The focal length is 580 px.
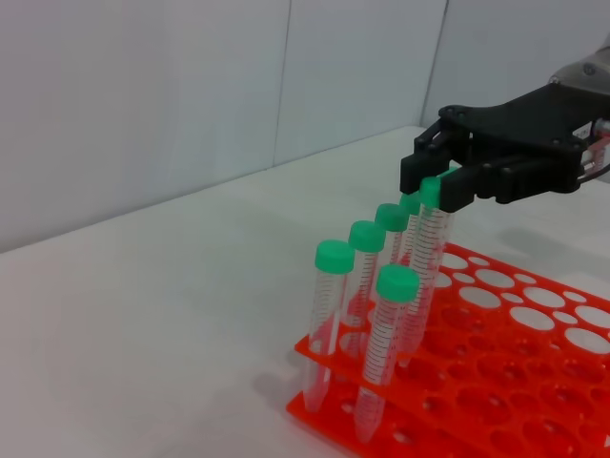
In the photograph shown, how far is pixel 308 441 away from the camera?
0.345m

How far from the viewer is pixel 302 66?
71.2 cm

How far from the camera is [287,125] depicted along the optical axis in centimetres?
73.3

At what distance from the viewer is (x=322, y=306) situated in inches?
12.78

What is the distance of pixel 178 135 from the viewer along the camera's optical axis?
595 millimetres

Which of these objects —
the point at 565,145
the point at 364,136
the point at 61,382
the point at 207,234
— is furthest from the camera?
the point at 364,136

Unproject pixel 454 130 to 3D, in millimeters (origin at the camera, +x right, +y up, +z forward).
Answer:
(91, 60, 343)

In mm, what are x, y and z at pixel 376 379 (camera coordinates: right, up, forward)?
(42, -81, 319)

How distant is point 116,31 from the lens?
0.496 metres

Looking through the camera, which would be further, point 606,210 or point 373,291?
point 606,210

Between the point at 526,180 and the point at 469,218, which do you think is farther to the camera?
the point at 469,218

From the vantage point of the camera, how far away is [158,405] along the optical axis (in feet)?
1.163

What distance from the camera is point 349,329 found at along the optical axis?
357 mm

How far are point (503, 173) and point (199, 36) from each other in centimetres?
36.4

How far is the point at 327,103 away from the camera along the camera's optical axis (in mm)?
785

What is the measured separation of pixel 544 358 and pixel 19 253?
40.7 centimetres

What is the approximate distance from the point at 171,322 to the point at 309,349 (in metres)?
0.135

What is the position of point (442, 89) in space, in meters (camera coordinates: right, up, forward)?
(0.244, 0.241, 0.988)

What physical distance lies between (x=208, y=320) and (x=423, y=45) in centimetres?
67.4

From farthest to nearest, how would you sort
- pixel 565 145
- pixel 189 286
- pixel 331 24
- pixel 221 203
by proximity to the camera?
pixel 331 24 → pixel 221 203 → pixel 189 286 → pixel 565 145

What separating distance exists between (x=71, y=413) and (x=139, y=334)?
8.1 centimetres

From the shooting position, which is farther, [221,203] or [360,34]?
[360,34]

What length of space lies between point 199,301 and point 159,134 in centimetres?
20.1
